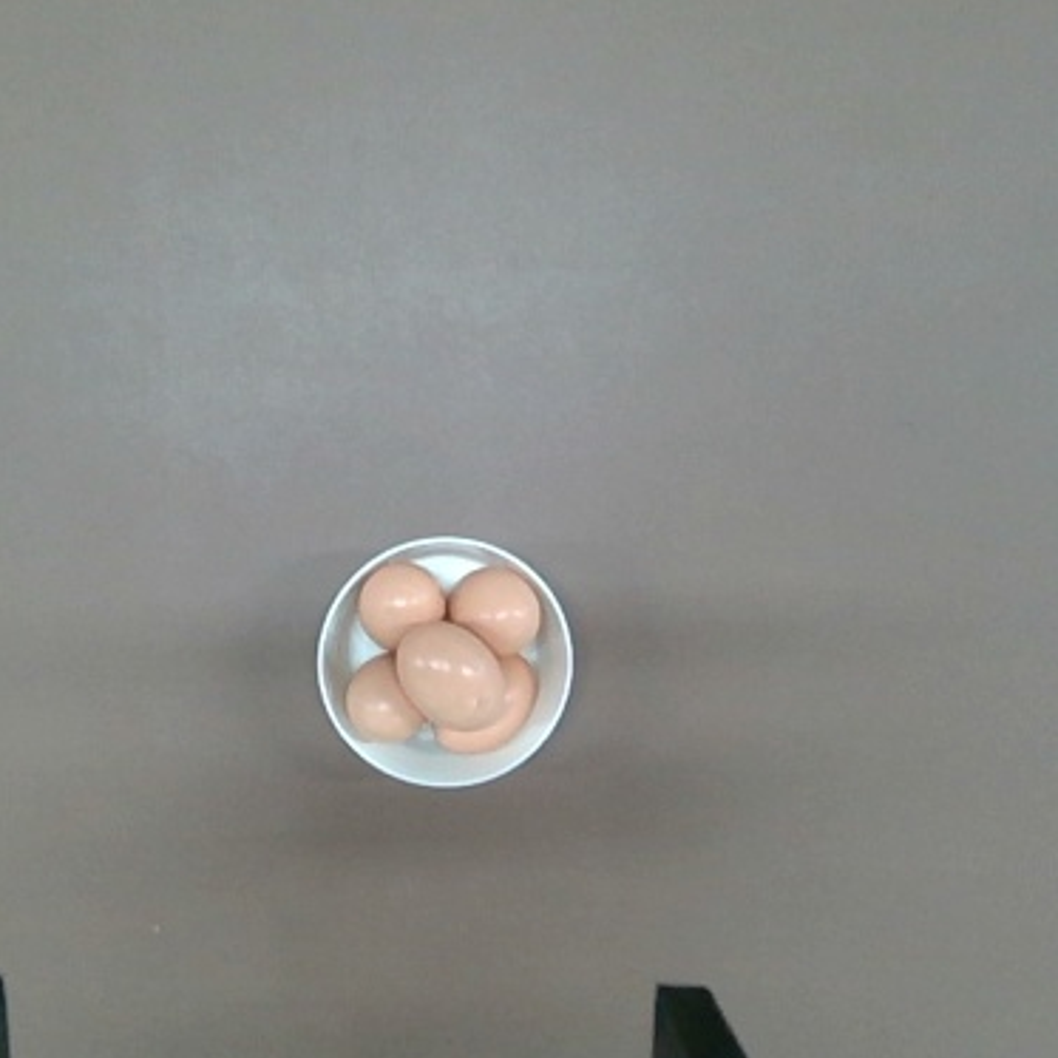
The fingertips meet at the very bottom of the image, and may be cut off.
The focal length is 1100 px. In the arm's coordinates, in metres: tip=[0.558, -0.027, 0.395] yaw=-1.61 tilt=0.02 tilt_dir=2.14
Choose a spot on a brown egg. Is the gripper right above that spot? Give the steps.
Brown egg: pixel (452, 676)
Where the gripper would land: (392, 644)
Offset right in the picture ≈ 0.026 m
Offset up in the picture ≈ -0.010 m
Picture right, in the arm's axes = (cos(yaw), sin(yaw)) = (cos(-1.61), sin(-1.61)) = (-0.039, -0.999)
Picture up, in the arm's axes = (-sin(yaw), cos(yaw)) = (0.999, -0.039)
Move = offset right * picture right + offset up * picture up = 0.026 * (-0.039, -0.999) + (-0.010) * (0.999, -0.039) = (-0.011, -0.026) m
Goal = tip + move = (0.558, -0.027) + (-0.011, -0.026) = (0.547, -0.053) m
Length of the move = sqrt((-0.011)^2 + (-0.026)^2) = 0.028 m
Lined up (within 0.02 m)? 0.028 >= 0.02, so no
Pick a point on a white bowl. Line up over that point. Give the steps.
White bowl: pixel (421, 761)
Where the gripper would land: (392, 644)
Offset right in the picture ≈ 0.012 m
Offset up in the picture ≈ -0.059 m
Picture right, in the arm's axes = (cos(yaw), sin(yaw)) = (cos(-1.61), sin(-1.61)) = (-0.039, -0.999)
Picture up, in the arm's axes = (-sin(yaw), cos(yaw)) = (0.999, -0.039)
Move = offset right * picture right + offset up * picture up = 0.012 * (-0.039, -0.999) + (-0.059) * (0.999, -0.039) = (-0.059, -0.010) m
Goal = tip + move = (0.558, -0.027) + (-0.059, -0.010) = (0.499, -0.037) m
Length of the move = sqrt((-0.059)^2 + (-0.010)^2) = 0.060 m
Lined up already (within 0.02 m)? 0.060 >= 0.02, so no
